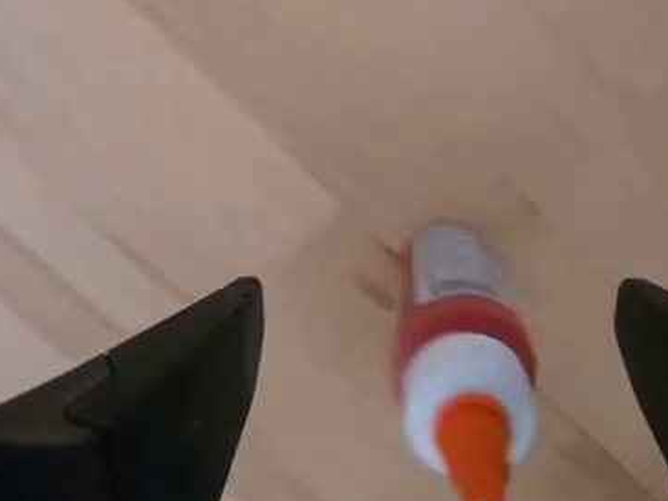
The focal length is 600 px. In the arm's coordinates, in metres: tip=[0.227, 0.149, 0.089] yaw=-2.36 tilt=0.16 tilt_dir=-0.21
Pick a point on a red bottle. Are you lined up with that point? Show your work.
Red bottle: at (452, 359)
Going straight down, the gripper lands at: (456, 198)
Offset right in the image ≈ 0.000 m
Offset up in the image ≈ -0.018 m
Image right, in the arm's axes = (cos(yaw), sin(yaw)) = (cos(-2.36), sin(-2.36)) = (-0.710, -0.704)
Image up, in the arm's axes = (-sin(yaw), cos(yaw)) = (0.704, -0.710)
Move = offset right × image right + offset up × image up = 0.000 × (-0.710, -0.704) + (-0.018) × (0.704, -0.710) = (-0.013, 0.013) m
New position = tip + move = (0.227, 0.149) + (-0.013, 0.013) = (0.214, 0.162) m
Length of the move = √((-0.013)² + 0.013²) = 0.018 m
Lined up (within 0.02 m)? 0.018 < 0.02, so yes
